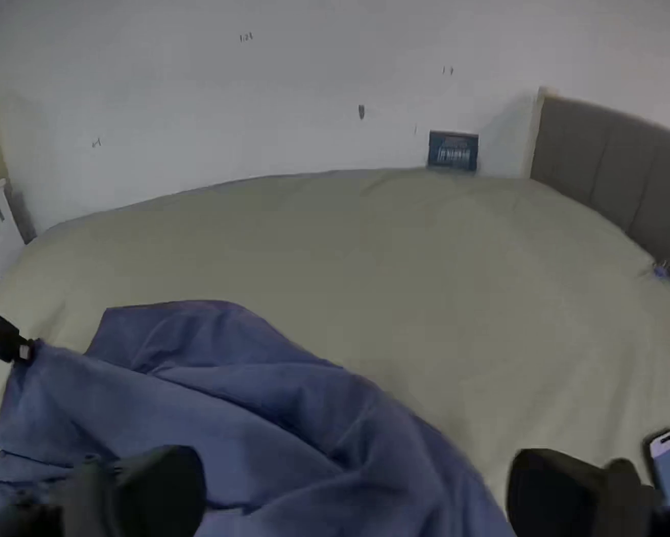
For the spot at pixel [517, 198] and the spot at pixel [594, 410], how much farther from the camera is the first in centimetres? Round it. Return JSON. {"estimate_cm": 43}
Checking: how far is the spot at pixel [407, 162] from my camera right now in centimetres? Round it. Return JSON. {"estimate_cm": 91}
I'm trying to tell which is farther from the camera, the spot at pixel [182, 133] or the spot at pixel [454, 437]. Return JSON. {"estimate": "spot at pixel [182, 133]"}
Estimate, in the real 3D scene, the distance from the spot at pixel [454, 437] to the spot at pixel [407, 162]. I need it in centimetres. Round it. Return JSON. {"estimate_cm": 88}
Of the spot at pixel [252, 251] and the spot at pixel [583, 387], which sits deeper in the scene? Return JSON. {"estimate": "spot at pixel [252, 251]"}
